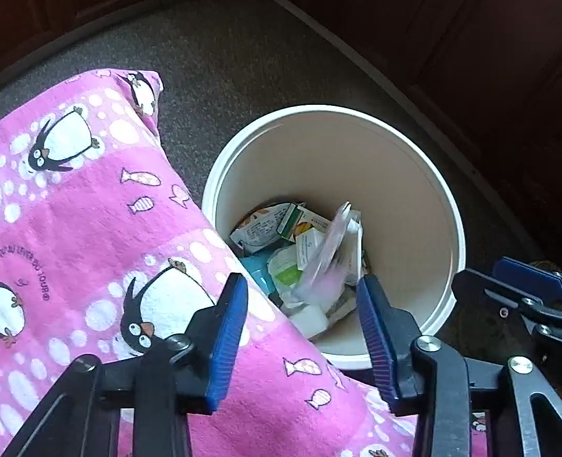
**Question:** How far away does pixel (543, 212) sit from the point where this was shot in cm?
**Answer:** 74.8

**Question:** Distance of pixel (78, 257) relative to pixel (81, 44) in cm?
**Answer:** 115.6

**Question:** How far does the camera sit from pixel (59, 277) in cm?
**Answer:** 14.6

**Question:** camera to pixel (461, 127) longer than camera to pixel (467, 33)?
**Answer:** Yes.

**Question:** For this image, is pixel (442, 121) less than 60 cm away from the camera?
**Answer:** No.

